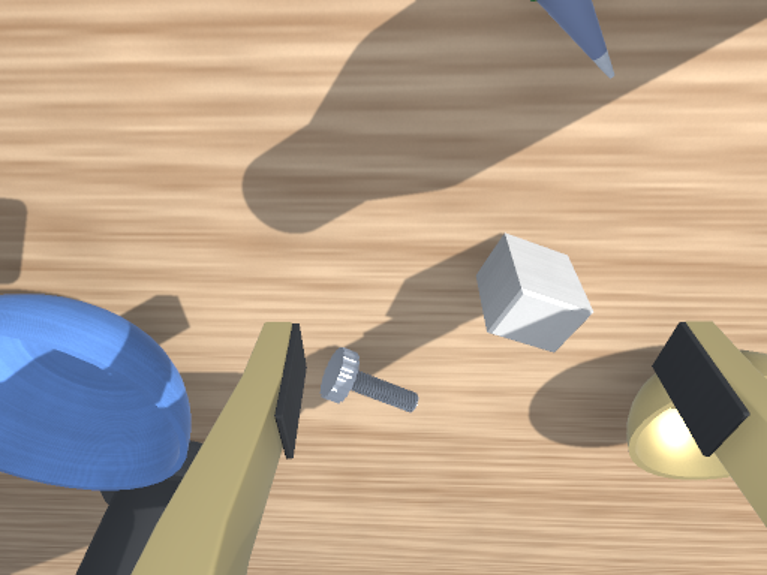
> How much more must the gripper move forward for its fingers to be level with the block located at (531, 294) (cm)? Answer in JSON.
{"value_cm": 2.1}
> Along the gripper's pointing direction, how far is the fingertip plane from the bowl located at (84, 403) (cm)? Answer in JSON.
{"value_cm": 5.1}
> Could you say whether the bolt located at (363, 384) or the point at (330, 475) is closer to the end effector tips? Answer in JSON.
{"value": "bolt located at (363, 384)"}
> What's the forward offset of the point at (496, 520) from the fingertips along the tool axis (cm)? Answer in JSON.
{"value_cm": 5.0}
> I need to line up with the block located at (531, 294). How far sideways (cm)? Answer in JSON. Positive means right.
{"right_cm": 1.8}
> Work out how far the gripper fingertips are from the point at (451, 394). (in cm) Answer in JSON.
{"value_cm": 11.2}
